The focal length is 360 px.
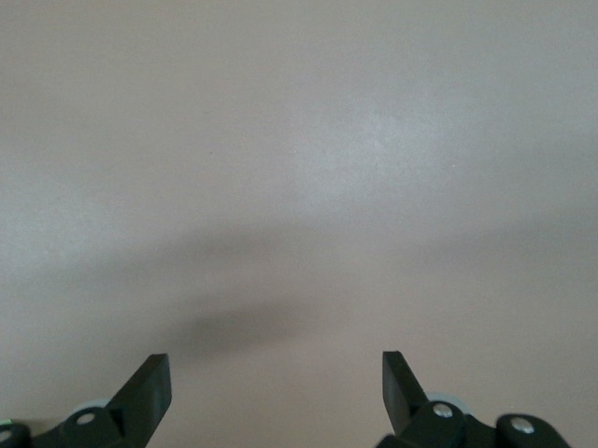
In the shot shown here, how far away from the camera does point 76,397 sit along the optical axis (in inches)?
14.73

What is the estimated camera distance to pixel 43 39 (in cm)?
34.3

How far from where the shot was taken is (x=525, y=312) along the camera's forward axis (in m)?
0.380

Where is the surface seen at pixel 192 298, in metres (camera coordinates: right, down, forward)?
(-0.111, 0.074, 0.369)

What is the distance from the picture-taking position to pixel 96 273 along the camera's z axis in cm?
36.4

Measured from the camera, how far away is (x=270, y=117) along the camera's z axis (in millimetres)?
356

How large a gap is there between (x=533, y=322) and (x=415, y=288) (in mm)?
135

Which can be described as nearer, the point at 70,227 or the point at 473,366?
the point at 70,227

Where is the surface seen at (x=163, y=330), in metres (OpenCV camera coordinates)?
(-0.142, 0.109, 0.371)

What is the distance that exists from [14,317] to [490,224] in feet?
1.630

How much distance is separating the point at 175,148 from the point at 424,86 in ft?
0.835

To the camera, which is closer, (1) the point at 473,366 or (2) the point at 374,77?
(2) the point at 374,77

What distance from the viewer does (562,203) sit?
371mm

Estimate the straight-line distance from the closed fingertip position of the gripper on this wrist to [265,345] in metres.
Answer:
0.224

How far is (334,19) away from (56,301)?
1.301 ft

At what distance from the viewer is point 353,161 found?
36.2 centimetres

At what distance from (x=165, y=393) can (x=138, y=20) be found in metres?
0.347

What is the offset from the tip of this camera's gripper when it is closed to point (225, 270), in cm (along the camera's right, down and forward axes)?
(-6.6, -1.4, 20.4)

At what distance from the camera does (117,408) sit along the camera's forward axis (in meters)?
0.113

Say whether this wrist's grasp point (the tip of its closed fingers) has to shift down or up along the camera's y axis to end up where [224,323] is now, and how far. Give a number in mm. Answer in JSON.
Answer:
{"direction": "down", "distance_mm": 41}

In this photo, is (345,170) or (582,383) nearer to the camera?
(345,170)

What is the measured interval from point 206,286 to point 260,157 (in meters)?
0.142

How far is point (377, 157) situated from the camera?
362 millimetres

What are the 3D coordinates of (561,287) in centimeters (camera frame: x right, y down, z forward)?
(27.5, 6.5, 37.9)

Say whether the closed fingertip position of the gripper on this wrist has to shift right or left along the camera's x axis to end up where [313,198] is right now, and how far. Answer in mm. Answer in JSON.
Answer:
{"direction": "right", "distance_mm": 23}
